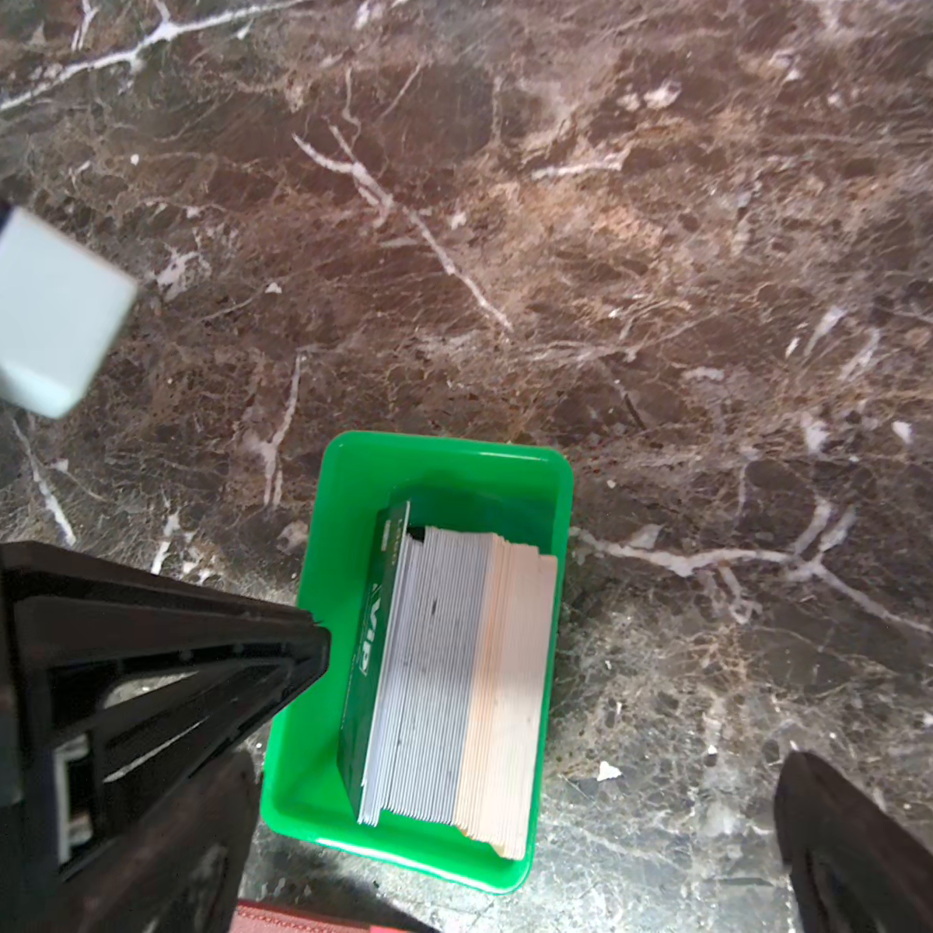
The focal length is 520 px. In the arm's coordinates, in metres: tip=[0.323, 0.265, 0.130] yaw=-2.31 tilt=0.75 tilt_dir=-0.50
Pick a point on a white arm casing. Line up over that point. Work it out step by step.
White arm casing: at (36, 304)
Where the gripper would land: (573, 702)
Offset right in the image ≈ -0.076 m
Offset up in the image ≈ 0.079 m
Image right, in the arm's axes = (cos(yaw), sin(yaw)) = (cos(-2.31), sin(-2.31)) = (-0.674, -0.739)
Image up, in the arm's axes = (-sin(yaw), cos(yaw)) = (0.739, -0.674)
Move = offset right × image right + offset up × image up = -0.076 × (-0.674, -0.739) + 0.079 × (0.739, -0.674) = (0.110, 0.003) m
Goal = tip + move = (0.323, 0.265) + (0.110, 0.003) = (0.433, 0.268) m
Length of the move = √(0.110² + 0.003²) = 0.110 m
Lined up before moving (within 0.02 m)? 0.110 ≥ 0.02, so no
